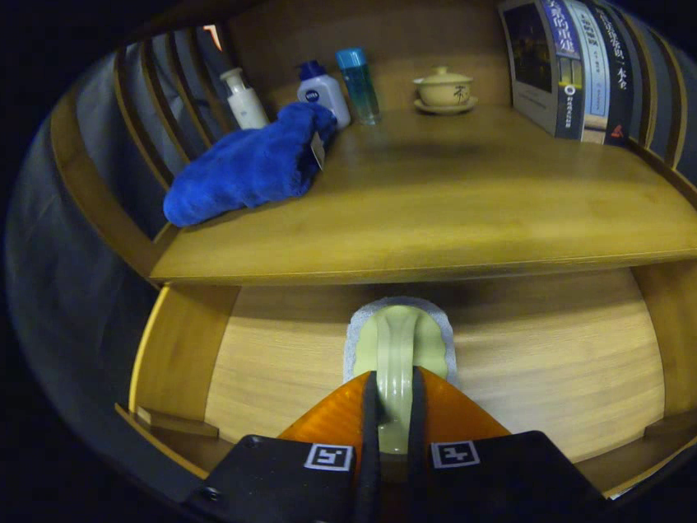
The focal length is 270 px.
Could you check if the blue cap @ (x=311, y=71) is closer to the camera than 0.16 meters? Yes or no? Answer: No
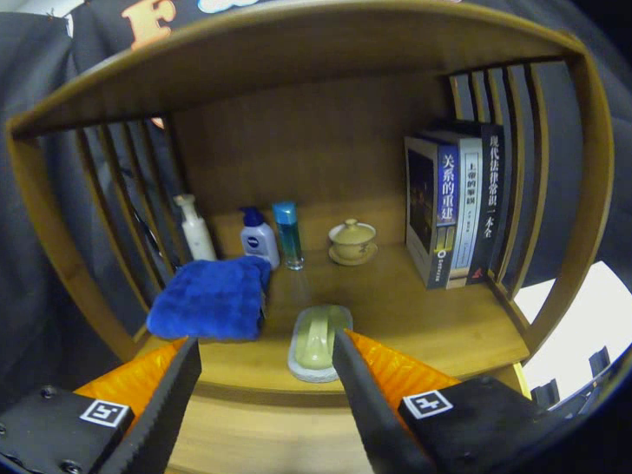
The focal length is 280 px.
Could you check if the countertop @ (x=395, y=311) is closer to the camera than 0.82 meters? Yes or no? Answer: Yes
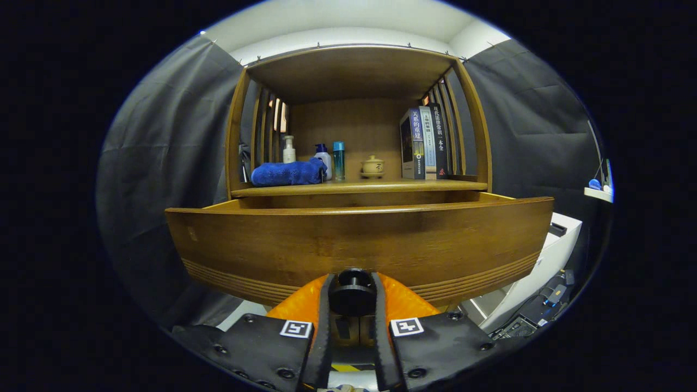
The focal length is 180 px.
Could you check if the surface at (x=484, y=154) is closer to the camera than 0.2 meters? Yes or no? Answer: No
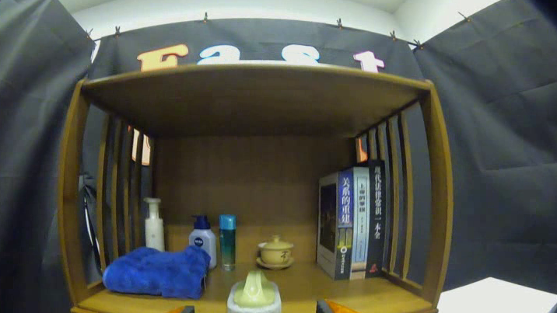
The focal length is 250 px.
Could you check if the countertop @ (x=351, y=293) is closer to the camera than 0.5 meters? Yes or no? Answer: Yes
